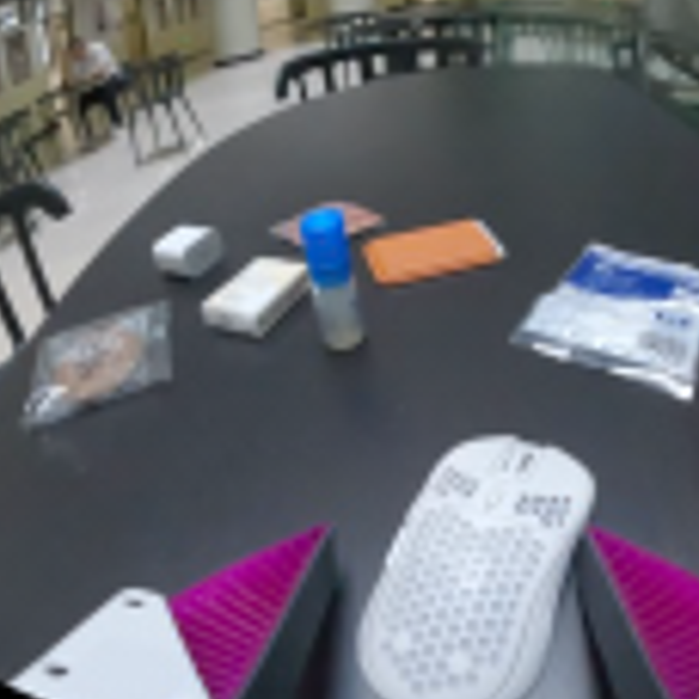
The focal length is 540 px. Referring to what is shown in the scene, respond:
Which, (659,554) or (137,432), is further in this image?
(137,432)

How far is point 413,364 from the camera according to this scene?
0.984ft

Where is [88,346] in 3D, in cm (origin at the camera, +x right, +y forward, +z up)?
(-19.4, 36.2, 0.2)

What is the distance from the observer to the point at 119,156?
468.8 cm

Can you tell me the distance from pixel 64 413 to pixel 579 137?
624mm

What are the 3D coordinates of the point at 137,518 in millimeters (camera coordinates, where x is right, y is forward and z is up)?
(-110, 246, -83)

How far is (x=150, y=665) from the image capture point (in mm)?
85

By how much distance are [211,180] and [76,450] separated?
0.448m

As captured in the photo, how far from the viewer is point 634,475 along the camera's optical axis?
0.690 feet

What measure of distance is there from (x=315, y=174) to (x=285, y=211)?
0.332ft

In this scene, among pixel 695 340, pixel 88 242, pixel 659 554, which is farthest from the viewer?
pixel 88 242

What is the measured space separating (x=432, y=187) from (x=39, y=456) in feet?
1.368

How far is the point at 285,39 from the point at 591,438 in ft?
25.332

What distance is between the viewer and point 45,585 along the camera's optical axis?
0.713 ft

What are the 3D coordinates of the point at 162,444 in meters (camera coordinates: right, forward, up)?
(-0.106, 0.285, -0.052)

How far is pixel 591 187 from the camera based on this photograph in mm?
462

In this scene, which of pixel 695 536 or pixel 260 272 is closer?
pixel 695 536

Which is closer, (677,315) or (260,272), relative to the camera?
(677,315)

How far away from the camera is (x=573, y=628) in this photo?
0.165 m

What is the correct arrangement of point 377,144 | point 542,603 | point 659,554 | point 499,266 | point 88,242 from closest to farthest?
point 542,603, point 659,554, point 499,266, point 377,144, point 88,242

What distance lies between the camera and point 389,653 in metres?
0.156

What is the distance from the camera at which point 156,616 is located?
0.337 feet

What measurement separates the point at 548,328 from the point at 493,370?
45mm
